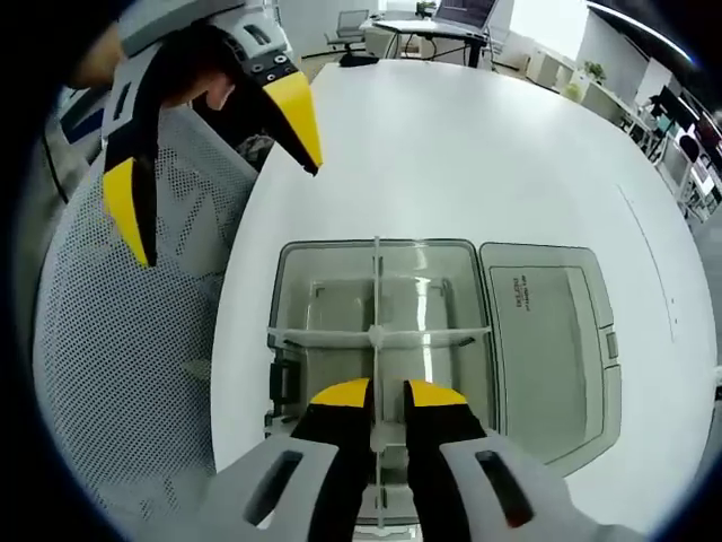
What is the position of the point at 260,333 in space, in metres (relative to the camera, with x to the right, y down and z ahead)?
(-0.090, 0.044, 0.161)

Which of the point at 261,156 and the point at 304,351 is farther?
the point at 261,156

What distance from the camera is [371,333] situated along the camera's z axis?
0.118 meters

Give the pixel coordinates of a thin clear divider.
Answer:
[376,288]

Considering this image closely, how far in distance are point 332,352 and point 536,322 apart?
13.9 centimetres

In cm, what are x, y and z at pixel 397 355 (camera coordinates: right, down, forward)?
(1.3, 5.3, 15.2)

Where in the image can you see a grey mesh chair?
(124, 373)

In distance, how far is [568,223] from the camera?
7.84 inches

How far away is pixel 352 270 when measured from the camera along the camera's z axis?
16.5 centimetres

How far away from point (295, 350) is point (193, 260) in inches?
5.95

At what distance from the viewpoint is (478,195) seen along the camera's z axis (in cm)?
21.1

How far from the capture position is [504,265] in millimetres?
142

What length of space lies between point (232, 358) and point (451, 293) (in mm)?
174

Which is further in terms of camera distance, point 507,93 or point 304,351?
point 507,93

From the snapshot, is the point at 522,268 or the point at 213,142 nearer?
the point at 522,268

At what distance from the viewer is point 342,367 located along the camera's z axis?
15.0 centimetres

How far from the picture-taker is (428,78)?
1.184 feet

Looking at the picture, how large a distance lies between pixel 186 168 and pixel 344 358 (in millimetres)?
235

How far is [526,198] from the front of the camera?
0.695ft

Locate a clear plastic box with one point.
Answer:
(278,296)
